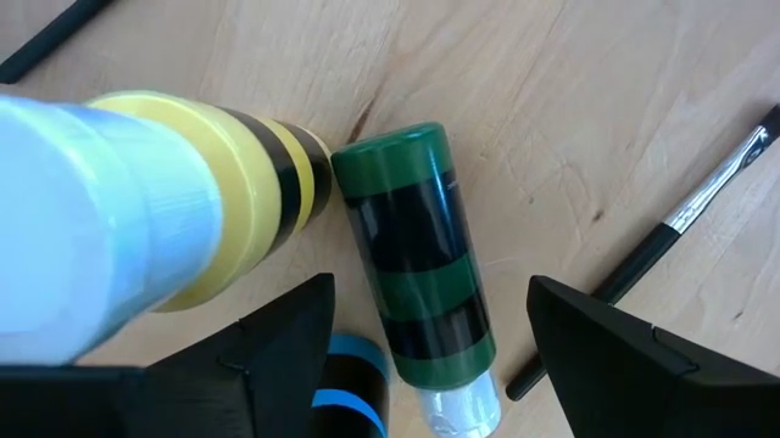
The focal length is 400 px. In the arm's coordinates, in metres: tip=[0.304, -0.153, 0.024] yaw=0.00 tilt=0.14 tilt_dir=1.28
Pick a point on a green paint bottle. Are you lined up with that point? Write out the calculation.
Green paint bottle: at (418, 263)
Spot straight below the gripper: (430, 291)
Offset right in the image: about -0.004 m
Offset up in the image: about 0.008 m
Image right, in the arm's axes = (cos(yaw), sin(yaw)) = (cos(0.00), sin(0.00)) = (1.000, 0.000)
Image up, in the arm's axes = (-sin(yaw), cos(yaw)) = (0.000, 1.000)
Move = offset right * image right + offset up * image up = -0.004 * (1.000, 0.000) + 0.008 * (0.000, 1.000) = (-0.004, 0.008) m
Goal = tip + move = (0.304, -0.153) + (-0.004, 0.008) = (0.300, -0.145) m
Length of the move = sqrt((-0.004)^2 + 0.008^2) = 0.009 m
Lined up (within 0.02 m)? 0.009 < 0.02, so yes
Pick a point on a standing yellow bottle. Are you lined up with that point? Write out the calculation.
Standing yellow bottle: at (215, 213)
Spot straight below the gripper: (430, 291)
Offset right in the image: about -0.038 m
Offset up in the image: about 0.031 m
Image right, in the arm's axes = (cos(yaw), sin(yaw)) = (cos(0.00), sin(0.00)) = (1.000, 0.000)
Image up, in the arm's axes = (-sin(yaw), cos(yaw)) = (0.000, 1.000)
Move = offset right * image right + offset up * image up = -0.038 * (1.000, 0.000) + 0.031 * (0.000, 1.000) = (-0.038, 0.031) m
Goal = tip + move = (0.304, -0.153) + (-0.038, 0.031) = (0.266, -0.122) m
Length of the move = sqrt((-0.038)^2 + 0.031^2) = 0.049 m
Lined up (within 0.02 m)? 0.049 >= 0.02, so no
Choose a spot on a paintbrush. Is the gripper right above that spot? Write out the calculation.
Paintbrush: at (683, 219)
Spot straight below the gripper: (430, 291)
Offset right in the image: about 0.089 m
Offset up in the image: about 0.015 m
Image right, in the arm's axes = (cos(yaw), sin(yaw)) = (cos(0.00), sin(0.00)) = (1.000, 0.000)
Image up, in the arm's axes = (-sin(yaw), cos(yaw)) = (0.000, 1.000)
Move = offset right * image right + offset up * image up = 0.089 * (1.000, 0.000) + 0.015 * (0.000, 1.000) = (0.089, 0.015) m
Goal = tip + move = (0.304, -0.153) + (0.089, 0.015) = (0.393, -0.138) m
Length of the move = sqrt(0.089^2 + 0.015^2) = 0.090 m
Lined up (within 0.02 m)? 0.090 >= 0.02, so no
